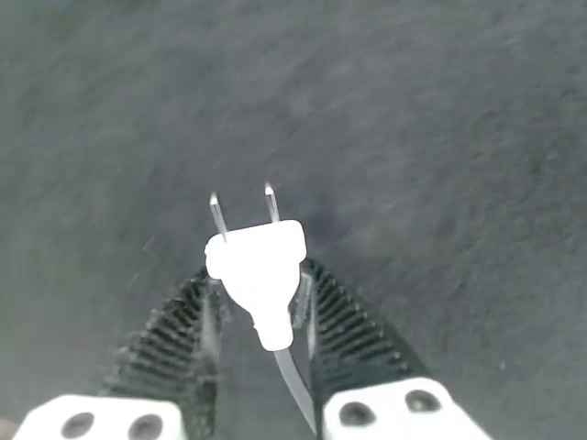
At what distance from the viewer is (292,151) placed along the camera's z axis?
0.125m

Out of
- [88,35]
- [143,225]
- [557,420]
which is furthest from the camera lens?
[557,420]

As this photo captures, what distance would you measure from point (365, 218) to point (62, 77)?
0.097 meters

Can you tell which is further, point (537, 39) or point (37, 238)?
point (37, 238)

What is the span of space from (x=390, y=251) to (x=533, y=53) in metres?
0.070

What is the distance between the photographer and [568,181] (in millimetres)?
128

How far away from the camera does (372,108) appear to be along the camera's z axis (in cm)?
11.8

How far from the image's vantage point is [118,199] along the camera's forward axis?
132 millimetres

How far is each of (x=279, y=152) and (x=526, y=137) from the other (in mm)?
72

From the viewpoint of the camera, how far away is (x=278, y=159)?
0.126 metres

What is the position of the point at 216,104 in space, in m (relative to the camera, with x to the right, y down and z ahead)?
(-0.020, -0.031, 0.118)

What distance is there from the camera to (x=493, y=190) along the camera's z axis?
0.130 metres

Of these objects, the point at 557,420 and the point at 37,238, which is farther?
the point at 557,420

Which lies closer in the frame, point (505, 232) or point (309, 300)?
point (309, 300)

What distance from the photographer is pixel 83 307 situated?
15.2cm

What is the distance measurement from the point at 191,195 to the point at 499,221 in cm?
9.9

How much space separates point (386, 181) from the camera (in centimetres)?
12.9

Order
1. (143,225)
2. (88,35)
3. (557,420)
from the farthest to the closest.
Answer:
1. (557,420)
2. (143,225)
3. (88,35)

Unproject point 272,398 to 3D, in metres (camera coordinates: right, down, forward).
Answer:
(-0.006, 0.077, 0.175)

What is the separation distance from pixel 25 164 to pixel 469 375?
17.7 cm

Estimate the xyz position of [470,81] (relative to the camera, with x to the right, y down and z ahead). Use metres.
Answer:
(0.050, -0.036, 0.115)

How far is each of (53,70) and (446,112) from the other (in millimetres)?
109

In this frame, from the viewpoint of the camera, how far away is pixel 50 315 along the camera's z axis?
15.4cm
